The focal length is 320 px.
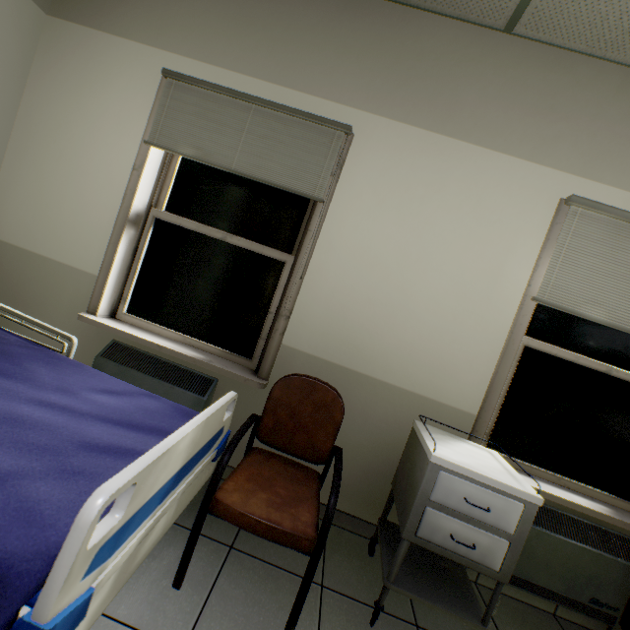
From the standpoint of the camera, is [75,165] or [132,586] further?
[75,165]

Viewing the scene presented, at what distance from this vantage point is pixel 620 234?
1880mm

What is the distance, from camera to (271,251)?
2.21 m

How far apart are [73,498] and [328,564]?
144cm

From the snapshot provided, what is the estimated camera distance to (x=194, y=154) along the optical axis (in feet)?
6.86

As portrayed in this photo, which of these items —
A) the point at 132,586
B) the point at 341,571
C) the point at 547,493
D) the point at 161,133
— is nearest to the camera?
the point at 132,586

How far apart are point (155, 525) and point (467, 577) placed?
1.64 m

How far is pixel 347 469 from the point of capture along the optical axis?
6.82 ft

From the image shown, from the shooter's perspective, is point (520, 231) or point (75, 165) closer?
point (520, 231)

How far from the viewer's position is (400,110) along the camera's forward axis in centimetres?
202

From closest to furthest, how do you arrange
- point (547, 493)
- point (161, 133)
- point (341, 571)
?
1. point (341, 571)
2. point (547, 493)
3. point (161, 133)

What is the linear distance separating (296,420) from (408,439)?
691 millimetres

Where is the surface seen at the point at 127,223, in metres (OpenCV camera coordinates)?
(-1.29, -0.63, 2.17)

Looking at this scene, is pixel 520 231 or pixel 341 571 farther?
pixel 520 231

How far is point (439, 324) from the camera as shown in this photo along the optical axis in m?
2.02

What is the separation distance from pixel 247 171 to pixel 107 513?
191 cm

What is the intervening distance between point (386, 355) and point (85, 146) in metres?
2.53

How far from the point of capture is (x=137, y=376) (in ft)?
6.72

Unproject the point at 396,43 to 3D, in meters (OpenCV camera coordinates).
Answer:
(0.52, -1.73, 2.01)

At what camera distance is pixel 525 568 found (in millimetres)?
1872

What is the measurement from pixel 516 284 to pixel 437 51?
155cm

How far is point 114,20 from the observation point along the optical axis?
2166 mm

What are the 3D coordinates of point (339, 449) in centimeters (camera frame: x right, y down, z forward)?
(13, 74, 173)
